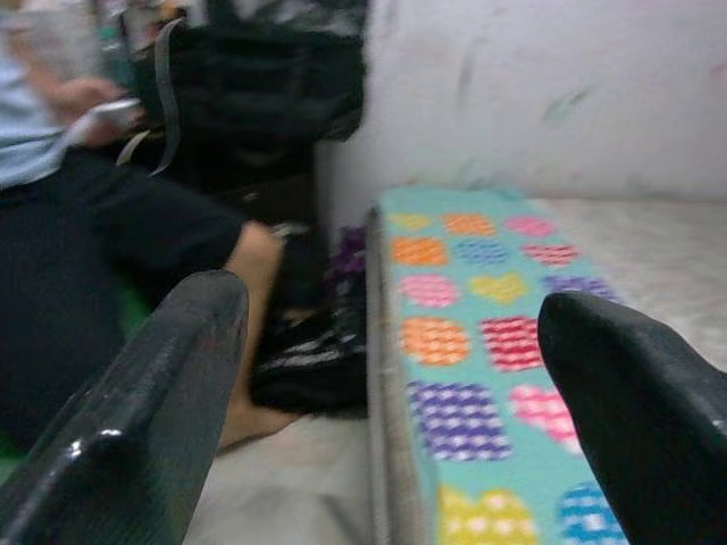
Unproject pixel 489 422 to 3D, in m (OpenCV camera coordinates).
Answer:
(0.156, 0.202, 0.613)

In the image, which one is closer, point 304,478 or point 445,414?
point 445,414

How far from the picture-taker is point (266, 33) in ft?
3.02

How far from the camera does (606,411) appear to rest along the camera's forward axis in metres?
0.08

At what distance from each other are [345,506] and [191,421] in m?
0.95

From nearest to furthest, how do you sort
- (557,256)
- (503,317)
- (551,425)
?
(551,425), (503,317), (557,256)

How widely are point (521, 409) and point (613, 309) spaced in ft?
1.99

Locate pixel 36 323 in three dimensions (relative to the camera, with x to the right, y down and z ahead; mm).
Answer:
(-387, 60, 530)

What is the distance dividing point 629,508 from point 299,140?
3.286 feet

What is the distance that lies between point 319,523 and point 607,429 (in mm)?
932

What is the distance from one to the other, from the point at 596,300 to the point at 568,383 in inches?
0.70

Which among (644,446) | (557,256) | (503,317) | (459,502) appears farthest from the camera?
(557,256)

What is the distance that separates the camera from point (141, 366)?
63 mm

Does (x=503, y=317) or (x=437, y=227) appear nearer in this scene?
(x=503, y=317)

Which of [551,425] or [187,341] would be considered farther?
[551,425]

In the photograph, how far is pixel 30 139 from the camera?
0.65 m

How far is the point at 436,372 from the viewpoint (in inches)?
27.32

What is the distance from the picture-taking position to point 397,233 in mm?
1127

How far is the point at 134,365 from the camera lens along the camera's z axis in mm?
64

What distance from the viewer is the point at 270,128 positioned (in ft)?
3.20

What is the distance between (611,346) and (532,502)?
51.7cm

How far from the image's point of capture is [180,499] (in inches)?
2.76

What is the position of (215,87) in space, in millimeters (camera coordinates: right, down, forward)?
(-321, -377, 948)
